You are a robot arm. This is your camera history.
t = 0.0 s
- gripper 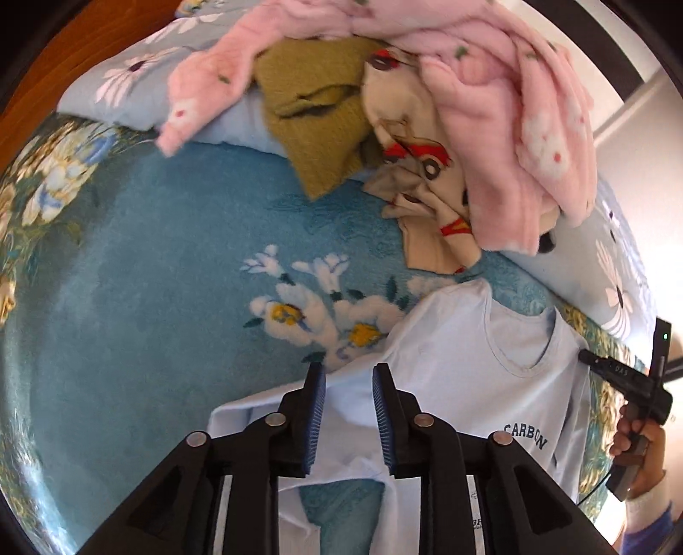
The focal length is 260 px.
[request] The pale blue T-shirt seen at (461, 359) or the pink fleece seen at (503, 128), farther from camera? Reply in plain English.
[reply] Seen from the camera, of the pale blue T-shirt seen at (461, 359) and the pink fleece seen at (503, 128) the further one is the pale blue T-shirt.
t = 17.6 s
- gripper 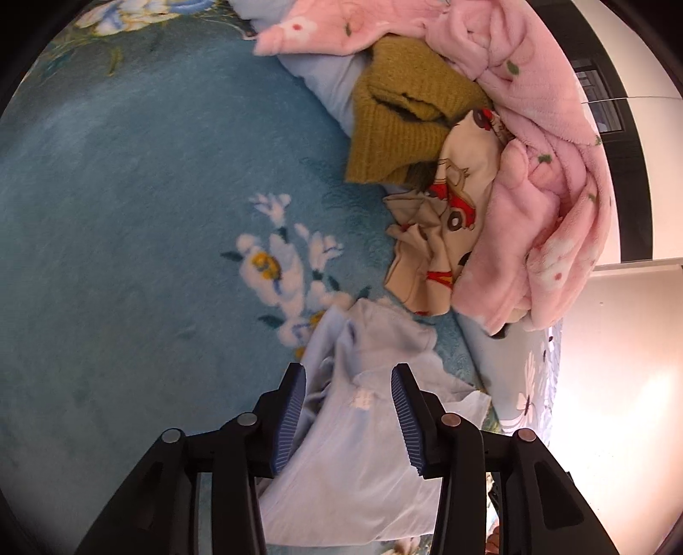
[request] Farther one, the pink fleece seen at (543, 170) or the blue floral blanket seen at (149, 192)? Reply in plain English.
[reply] Of the pink fleece seen at (543, 170) and the blue floral blanket seen at (149, 192), the one sitting further away is the pink fleece.
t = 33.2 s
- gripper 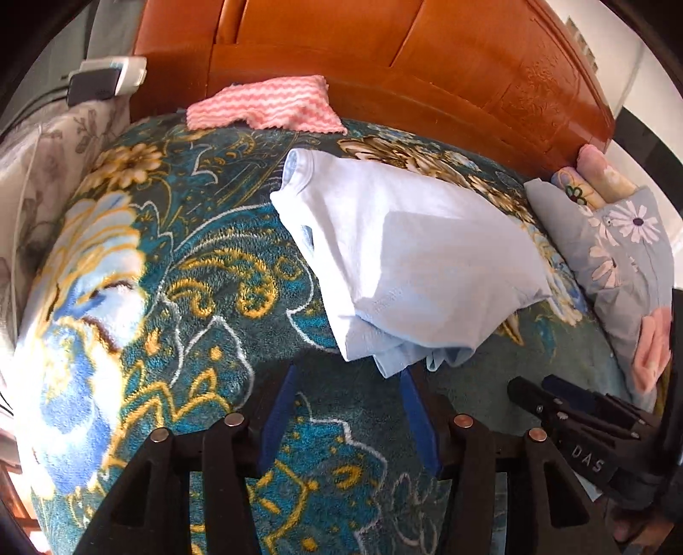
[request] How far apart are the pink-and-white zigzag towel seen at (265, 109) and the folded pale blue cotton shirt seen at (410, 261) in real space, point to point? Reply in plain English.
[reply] The pink-and-white zigzag towel seen at (265, 109) and the folded pale blue cotton shirt seen at (410, 261) sit about 11.7 inches from each other.
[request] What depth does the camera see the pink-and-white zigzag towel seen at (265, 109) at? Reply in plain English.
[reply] The pink-and-white zigzag towel seen at (265, 109) is at a depth of 10.8 inches.
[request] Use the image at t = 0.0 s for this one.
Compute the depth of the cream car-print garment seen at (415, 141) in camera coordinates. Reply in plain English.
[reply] From the look of it, the cream car-print garment seen at (415, 141) is 7.4 inches from the camera.
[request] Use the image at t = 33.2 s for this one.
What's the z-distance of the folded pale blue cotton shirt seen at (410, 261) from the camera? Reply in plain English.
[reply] Measured from the camera, the folded pale blue cotton shirt seen at (410, 261) is 6.5 inches away.
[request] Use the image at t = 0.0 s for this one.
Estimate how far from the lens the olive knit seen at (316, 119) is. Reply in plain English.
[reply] The olive knit seen at (316, 119) lies at roughly 7.1 inches from the camera.
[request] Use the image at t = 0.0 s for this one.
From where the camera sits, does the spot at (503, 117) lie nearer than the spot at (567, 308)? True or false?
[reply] true
